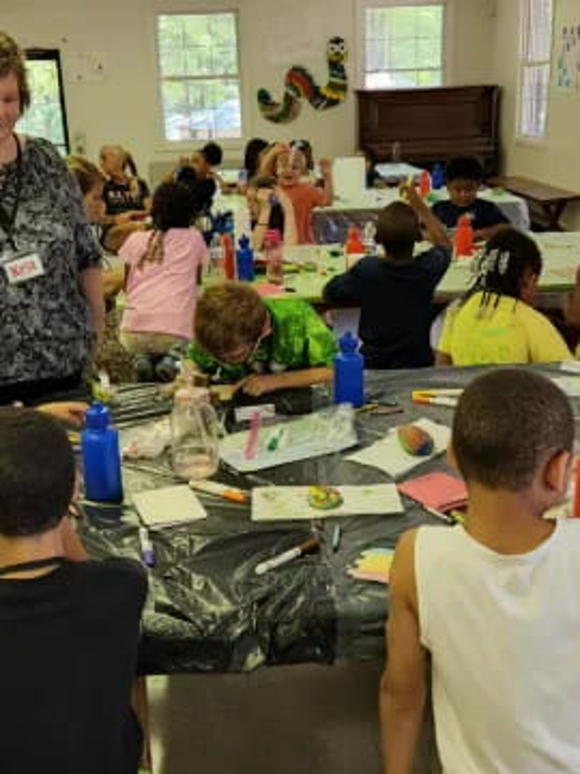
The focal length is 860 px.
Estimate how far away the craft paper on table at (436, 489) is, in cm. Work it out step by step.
Edge pixels: (403, 495), (459, 477)
Real size across the line of sight: about 11.7 cm
Size in the image = sqrt((459 - 403)^2 + (495 - 477)^2) = 59 px
Distance = focal length * real size / size in the image = 860 * 11.7 / 59 = 170.5 cm
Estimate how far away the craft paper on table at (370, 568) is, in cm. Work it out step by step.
Edge pixels: (347, 566), (390, 566)
Real size across the line of sight: about 7.4 cm
Size in the image = 390 - 347 = 43 px
Distance = focal length * real size / size in the image = 860 * 7.4 / 43 = 148.0 cm
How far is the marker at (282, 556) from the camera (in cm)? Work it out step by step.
Edge pixels: (254, 571), (318, 542)
Real size across the line of sight: about 12.4 cm
Size in the image = sqrt((318 - 254)^2 + (571 - 542)^2) = 70 px
Distance = focal length * real size / size in the image = 860 * 12.4 / 70 = 152.3 cm
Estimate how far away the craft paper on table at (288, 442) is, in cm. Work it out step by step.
Edge pixels: (220, 459), (355, 423)
Real size across the line of sight: about 32.0 cm
Size in the image = sqrt((355 - 220)^2 + (459 - 423)^2) = 140 px
Distance = focal length * real size / size in the image = 860 * 32.0 / 140 = 196.6 cm
